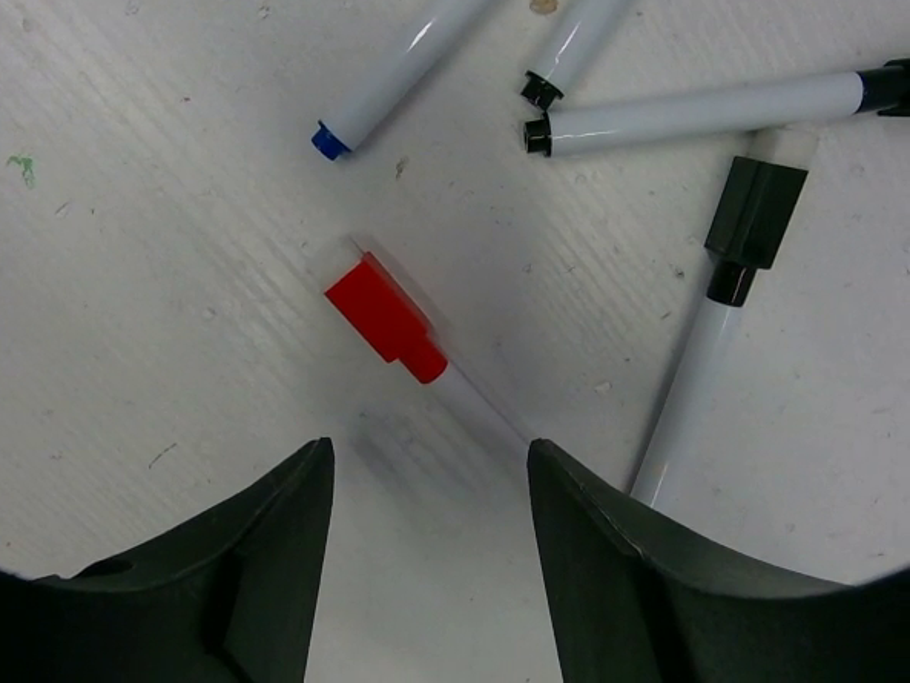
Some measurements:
### gripper has to go left to reach the black cap near <539, 91>?
A) Yes B) No
B

### What's the distance between the gripper's fingertips and the stubby red cap near <369, 298>?
3 cm

### How far in front of the end effector tip, along its axis, is the black cap near <539, 91>?
A) 6 cm B) 4 cm
B

